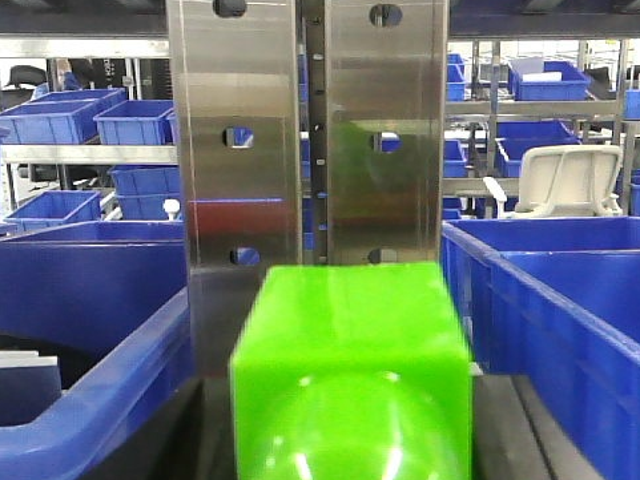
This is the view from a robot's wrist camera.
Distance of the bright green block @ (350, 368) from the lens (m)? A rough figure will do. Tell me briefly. 0.09m from the camera.
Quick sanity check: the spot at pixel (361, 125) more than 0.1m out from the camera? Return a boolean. True
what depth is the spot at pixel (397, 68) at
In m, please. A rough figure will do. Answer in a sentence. It's roughly 0.25m from the lens.
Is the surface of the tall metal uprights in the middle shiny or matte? Shiny
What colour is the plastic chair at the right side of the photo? Cream or off-white
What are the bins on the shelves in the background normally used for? They are used for storing and sorting items.
